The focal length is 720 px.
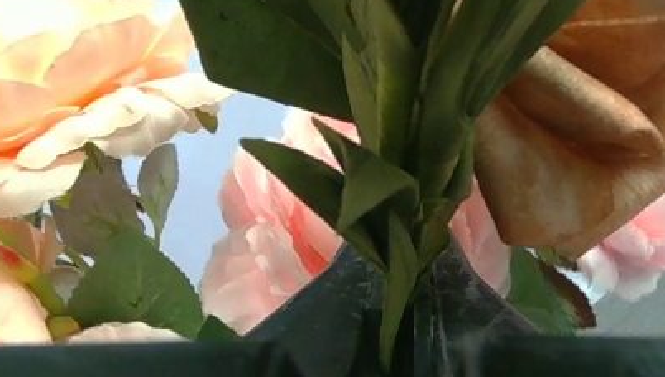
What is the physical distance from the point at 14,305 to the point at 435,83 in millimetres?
101

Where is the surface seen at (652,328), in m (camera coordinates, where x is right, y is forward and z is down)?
(0.318, 0.685, 0.139)

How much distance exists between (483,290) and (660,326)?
0.666 metres

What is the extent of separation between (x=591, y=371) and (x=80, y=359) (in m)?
0.024

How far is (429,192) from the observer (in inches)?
3.91

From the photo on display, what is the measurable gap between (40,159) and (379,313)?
0.081 metres

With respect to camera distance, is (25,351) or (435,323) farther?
(435,323)

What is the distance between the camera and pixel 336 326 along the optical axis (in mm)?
88

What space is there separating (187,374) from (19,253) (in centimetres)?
12.8

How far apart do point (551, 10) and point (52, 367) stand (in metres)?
0.069

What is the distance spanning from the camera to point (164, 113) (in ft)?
0.508

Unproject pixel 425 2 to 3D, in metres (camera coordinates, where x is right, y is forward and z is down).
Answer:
(0.012, 0.085, -0.023)

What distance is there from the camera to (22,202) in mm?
143

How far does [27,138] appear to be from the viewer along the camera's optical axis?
14.7 cm

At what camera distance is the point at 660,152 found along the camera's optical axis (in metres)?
0.095

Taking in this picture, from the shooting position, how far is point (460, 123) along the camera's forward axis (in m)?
0.092

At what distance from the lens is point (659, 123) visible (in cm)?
9.5

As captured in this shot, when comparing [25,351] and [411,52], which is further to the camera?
[411,52]

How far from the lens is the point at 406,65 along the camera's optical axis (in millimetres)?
89

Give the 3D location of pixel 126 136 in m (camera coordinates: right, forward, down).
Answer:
(-0.042, 0.151, -0.011)
